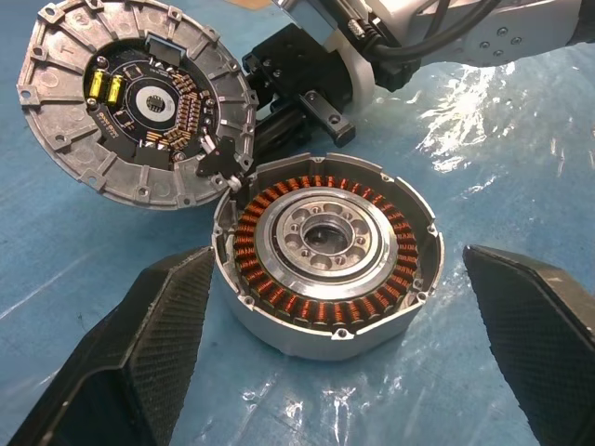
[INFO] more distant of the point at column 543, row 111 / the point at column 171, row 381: The point at column 543, row 111.
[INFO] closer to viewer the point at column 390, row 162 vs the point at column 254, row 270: The point at column 254, row 270.
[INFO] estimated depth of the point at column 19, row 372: 14.7 centimetres.
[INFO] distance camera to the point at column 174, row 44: 15.4 centimetres.
